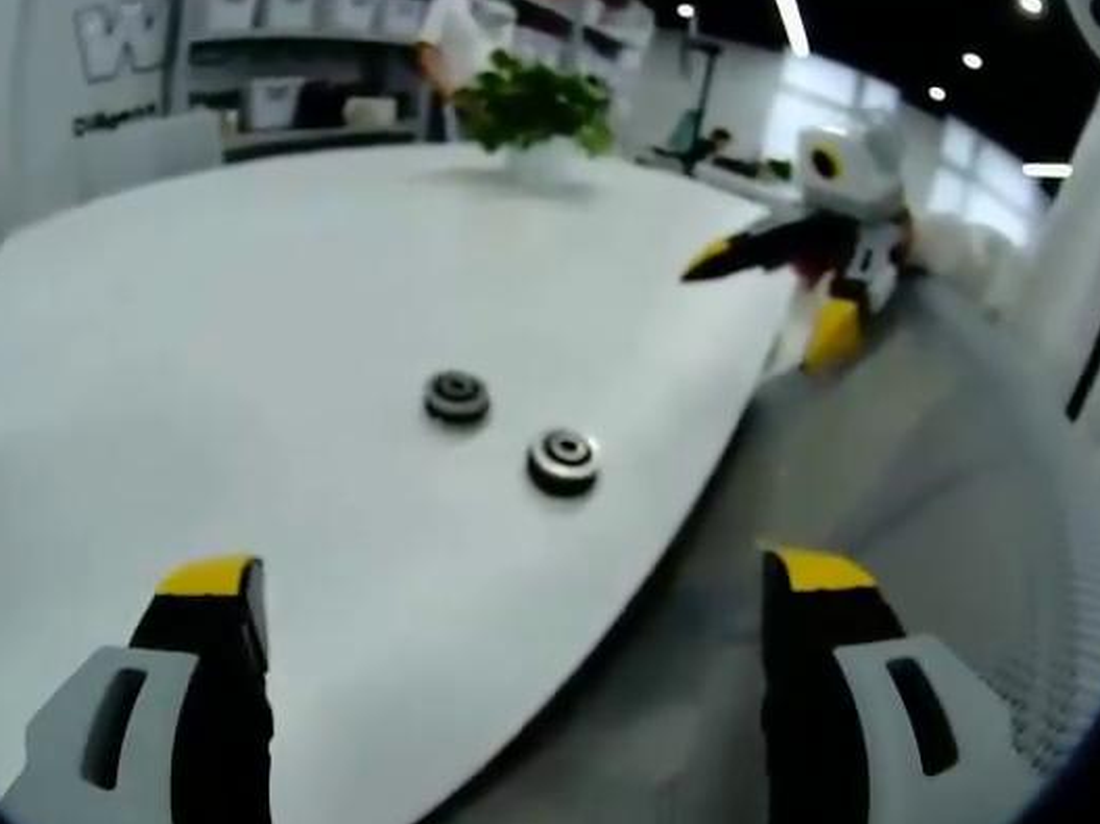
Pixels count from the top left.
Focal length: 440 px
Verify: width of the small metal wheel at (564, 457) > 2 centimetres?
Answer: yes
